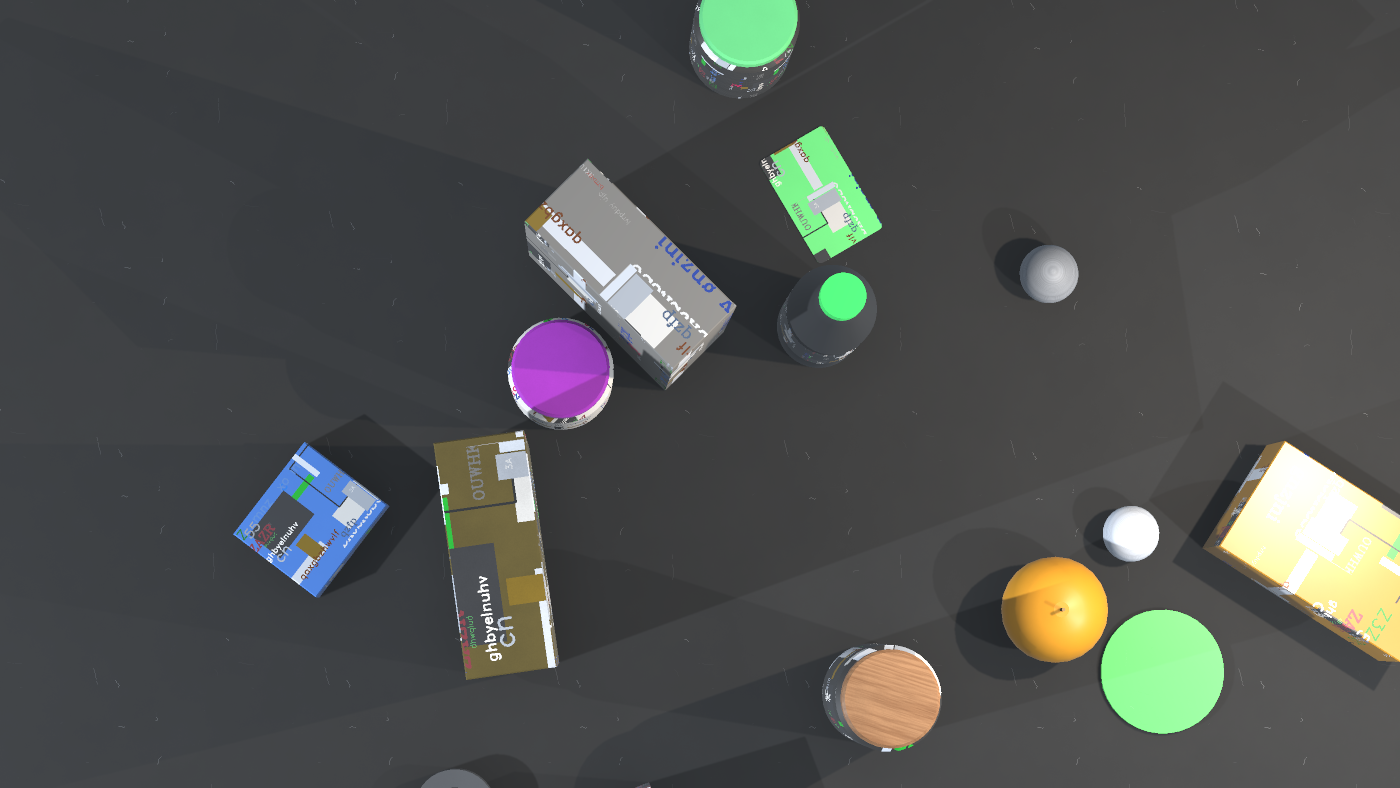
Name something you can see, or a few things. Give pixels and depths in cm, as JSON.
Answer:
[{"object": "card", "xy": [821, 194], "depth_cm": 241.1}, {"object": "coaster", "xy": [1162, 671], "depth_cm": 239.4}]

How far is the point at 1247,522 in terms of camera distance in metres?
2.342

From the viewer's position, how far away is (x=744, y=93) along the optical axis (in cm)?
238.7

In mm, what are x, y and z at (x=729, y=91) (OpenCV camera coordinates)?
(21, -215, 2383)

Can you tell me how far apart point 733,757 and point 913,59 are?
1.703 feet

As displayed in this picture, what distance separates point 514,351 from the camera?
2.311m

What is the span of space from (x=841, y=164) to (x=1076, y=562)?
0.332 meters

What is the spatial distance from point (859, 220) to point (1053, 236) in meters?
0.141

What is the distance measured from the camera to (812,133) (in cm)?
241.4

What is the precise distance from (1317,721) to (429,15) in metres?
0.815

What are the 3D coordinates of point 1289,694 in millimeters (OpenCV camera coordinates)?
(423, 216, 2400)

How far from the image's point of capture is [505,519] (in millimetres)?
2172

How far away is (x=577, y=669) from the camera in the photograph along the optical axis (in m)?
2.383

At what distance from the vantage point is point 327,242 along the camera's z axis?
7.865 feet

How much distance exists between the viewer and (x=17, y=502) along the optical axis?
2.377 m
